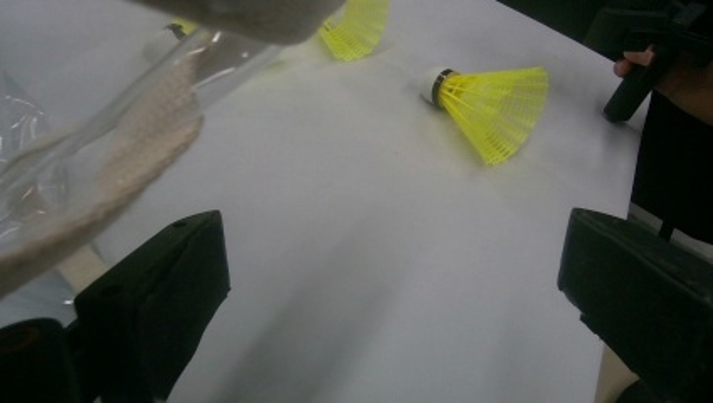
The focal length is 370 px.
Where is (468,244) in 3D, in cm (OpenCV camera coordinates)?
(6.0, 2.3, 19.7)

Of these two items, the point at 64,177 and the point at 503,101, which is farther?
the point at 503,101

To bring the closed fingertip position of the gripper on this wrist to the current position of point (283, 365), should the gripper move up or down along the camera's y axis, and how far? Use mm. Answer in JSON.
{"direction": "down", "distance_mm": 53}

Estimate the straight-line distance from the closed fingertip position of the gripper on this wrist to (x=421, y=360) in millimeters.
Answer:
70

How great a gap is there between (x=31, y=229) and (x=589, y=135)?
37.2 cm

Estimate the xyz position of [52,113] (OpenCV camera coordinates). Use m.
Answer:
(-0.149, -0.043, 0.177)

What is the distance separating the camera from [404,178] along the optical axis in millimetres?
215

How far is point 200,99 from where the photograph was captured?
0.205 metres

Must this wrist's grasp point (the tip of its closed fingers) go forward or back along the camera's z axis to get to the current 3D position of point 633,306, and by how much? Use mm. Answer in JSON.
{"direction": "back", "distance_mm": 42}

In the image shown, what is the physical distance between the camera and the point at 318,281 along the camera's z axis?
0.523 ft

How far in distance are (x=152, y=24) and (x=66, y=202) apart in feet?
0.518

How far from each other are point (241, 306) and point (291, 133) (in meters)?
0.108

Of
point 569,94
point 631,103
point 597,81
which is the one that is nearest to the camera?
point 631,103

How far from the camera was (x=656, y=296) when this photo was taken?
2.62 inches

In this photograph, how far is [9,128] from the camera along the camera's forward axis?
0.166 metres

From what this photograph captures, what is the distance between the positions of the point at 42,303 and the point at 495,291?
0.595 ft

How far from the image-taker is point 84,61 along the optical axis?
206 millimetres

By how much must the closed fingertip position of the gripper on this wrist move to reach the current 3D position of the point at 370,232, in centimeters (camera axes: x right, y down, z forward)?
(-0.3, 0.8, 7.0)

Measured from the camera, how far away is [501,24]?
0.425m

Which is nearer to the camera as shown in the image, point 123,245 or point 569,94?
point 123,245

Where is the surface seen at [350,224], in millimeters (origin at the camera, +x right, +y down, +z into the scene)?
(-3, 11, 184)

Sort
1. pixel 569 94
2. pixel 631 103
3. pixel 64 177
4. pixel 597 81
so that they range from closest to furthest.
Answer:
1. pixel 64 177
2. pixel 631 103
3. pixel 569 94
4. pixel 597 81

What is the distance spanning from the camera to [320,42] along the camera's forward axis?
28.7 cm

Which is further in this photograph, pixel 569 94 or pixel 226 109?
pixel 569 94

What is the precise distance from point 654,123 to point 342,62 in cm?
31.1

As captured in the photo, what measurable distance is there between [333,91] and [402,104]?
0.051m

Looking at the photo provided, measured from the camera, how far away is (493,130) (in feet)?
0.762
